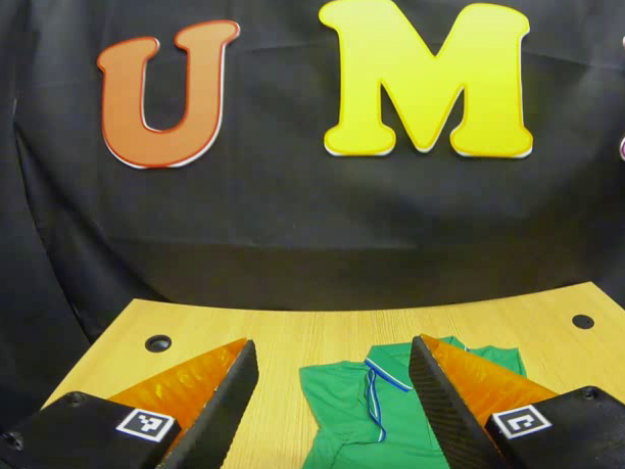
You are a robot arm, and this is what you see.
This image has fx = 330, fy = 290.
Operator: From the camera's point of view, how much farther is point (x=265, y=316) than the square black-and-white marker at (x=146, y=423)?
Robot: approximately 0.524m
Operator: Does point (x=564, y=258) lie farther from the camera than point (x=518, y=44)?
Robot: yep
Operator: Camera distance of point (x=481, y=71)?
Robot: approximately 0.398m
